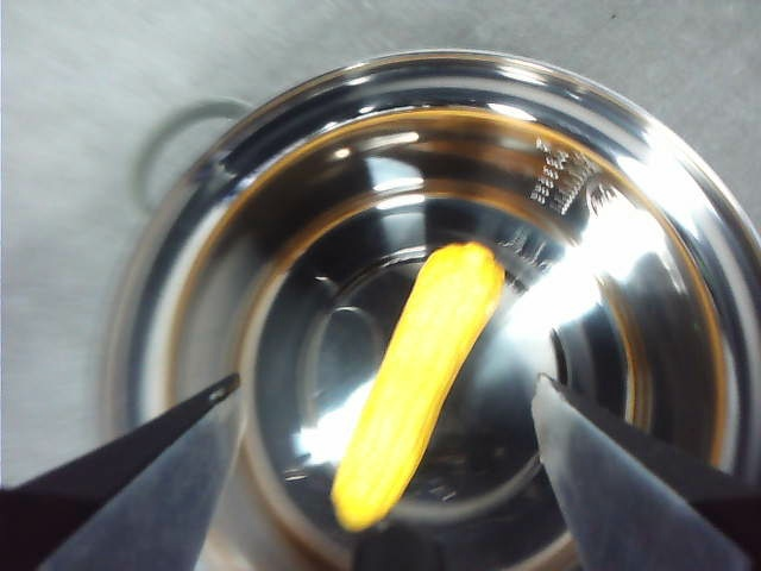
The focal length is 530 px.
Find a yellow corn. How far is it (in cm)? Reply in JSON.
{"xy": [422, 368], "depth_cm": 23.0}
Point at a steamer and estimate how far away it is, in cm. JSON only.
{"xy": [153, 299], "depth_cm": 19.7}
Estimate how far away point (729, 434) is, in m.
0.195
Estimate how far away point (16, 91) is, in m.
0.389
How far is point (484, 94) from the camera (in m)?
0.212
